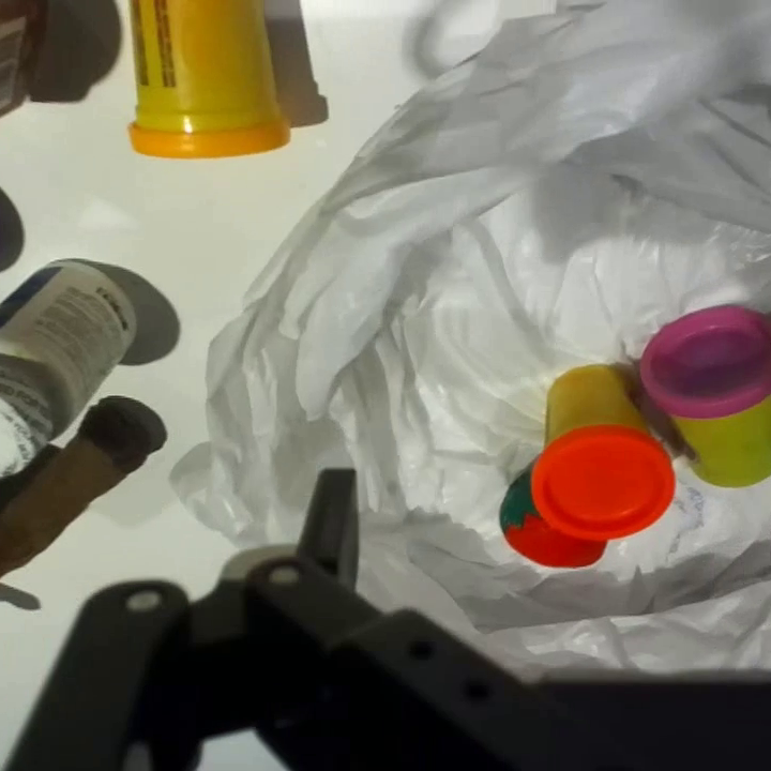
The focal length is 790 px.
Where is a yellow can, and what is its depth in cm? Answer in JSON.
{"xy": [211, 116], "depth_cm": 23.1}
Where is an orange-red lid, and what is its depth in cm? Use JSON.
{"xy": [602, 469], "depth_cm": 28.2}
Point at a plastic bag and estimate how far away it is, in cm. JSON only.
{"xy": [678, 156], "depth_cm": 27.0}
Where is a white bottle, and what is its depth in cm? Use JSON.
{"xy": [26, 367], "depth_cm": 26.3}
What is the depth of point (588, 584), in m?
0.38
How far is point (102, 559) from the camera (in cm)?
41.5
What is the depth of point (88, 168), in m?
0.29
